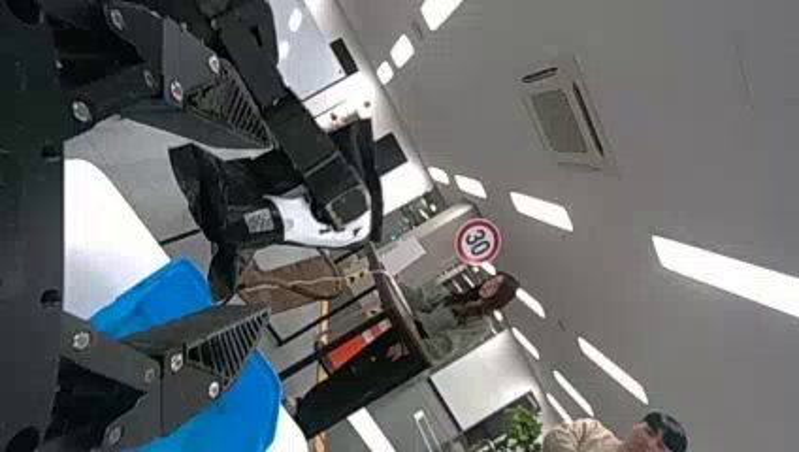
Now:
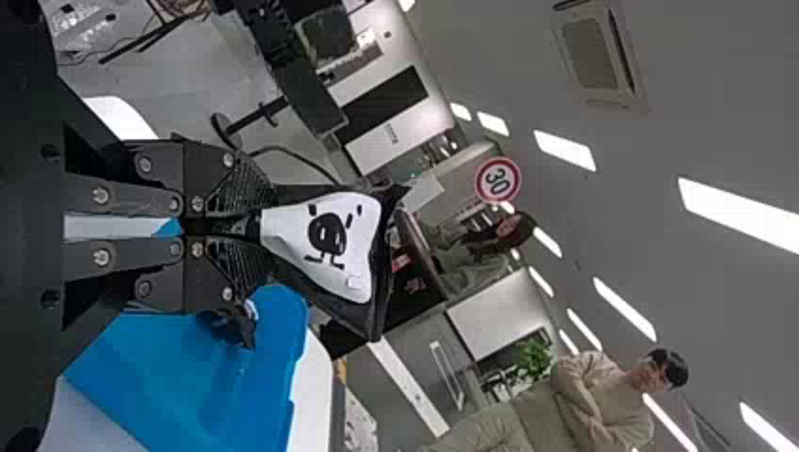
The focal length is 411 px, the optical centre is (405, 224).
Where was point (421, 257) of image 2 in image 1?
[403, 321]
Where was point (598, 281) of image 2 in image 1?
[583, 341]
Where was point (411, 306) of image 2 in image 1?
[394, 374]
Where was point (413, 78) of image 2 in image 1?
[392, 144]
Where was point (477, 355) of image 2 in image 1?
[464, 424]
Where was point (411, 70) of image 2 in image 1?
[390, 137]
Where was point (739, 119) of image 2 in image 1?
[703, 180]
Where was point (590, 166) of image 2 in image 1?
[567, 226]
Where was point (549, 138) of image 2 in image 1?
[525, 199]
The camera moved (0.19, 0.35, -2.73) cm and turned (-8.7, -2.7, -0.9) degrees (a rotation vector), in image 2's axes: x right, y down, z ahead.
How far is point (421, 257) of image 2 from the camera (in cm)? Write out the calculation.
Same point in image 1: (403, 321)
Lens distortion: small
With the camera's turn undone = (403, 321) rotated by (8.7, 2.7, 0.9) degrees = (421, 257)
Disparity in x = 421 - 421 = 0 px, too small to triangulate
Depth by eye ≈ 182.6 cm
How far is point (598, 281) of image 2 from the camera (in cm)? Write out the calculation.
Same point in image 1: (583, 341)
Lens distortion: small
With the camera's turn undone = (583, 341) rotated by (8.7, 2.7, 0.9) degrees = (599, 280)
Disparity in x = 599 - 598 = 1 px, too small to triangulate
Depth by eye ≈ 509.6 cm
